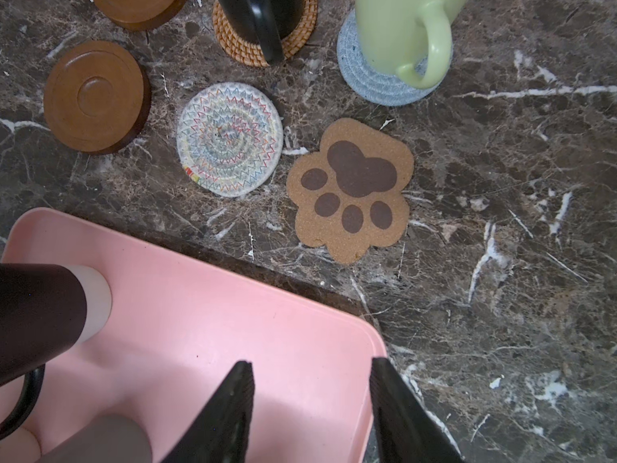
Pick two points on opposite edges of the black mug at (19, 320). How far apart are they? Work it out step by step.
Real size ~ 11.9 cm
Edges: (19, 264), (19, 425)
Size in the image = 425 - 264 = 161 px
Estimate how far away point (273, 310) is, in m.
0.25
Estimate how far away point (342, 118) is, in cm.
25.6
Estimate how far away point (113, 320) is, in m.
0.26
